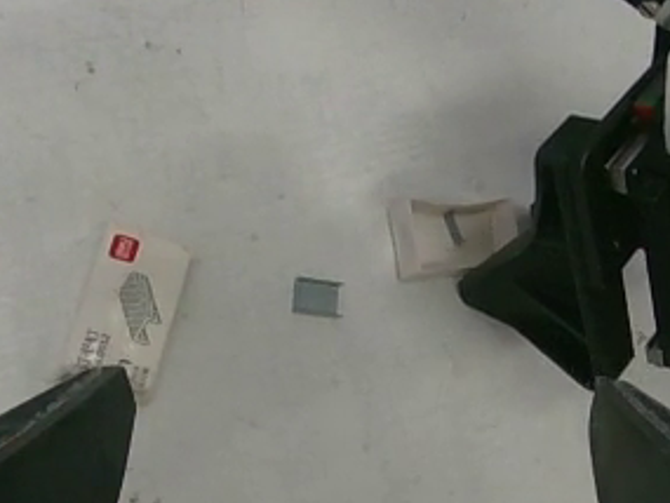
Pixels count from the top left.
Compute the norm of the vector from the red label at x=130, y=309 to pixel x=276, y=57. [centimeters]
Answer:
12.1 centimeters
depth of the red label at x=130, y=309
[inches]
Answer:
11.9 inches
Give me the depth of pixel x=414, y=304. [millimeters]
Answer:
367 millimeters
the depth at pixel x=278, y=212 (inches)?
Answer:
13.9 inches
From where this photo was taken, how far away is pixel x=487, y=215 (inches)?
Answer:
15.3 inches
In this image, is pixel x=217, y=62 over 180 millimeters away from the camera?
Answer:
yep
